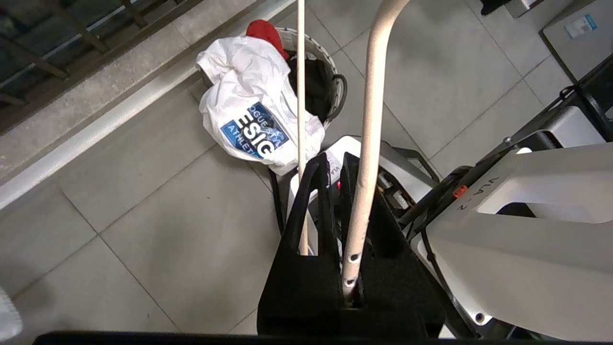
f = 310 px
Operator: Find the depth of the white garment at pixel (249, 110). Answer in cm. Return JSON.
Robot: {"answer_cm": 86.6}
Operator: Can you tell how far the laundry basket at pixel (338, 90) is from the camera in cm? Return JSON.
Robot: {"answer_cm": 94.0}
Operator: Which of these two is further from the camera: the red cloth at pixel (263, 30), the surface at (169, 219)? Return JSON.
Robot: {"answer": "surface at (169, 219)"}
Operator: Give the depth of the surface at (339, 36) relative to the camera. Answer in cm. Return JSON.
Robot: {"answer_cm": 129.9}
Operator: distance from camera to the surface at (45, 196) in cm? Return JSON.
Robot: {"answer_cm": 112.6}
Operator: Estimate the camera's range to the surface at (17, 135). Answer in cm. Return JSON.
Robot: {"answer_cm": 88.0}
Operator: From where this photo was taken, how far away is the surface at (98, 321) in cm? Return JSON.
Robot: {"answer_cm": 115.8}
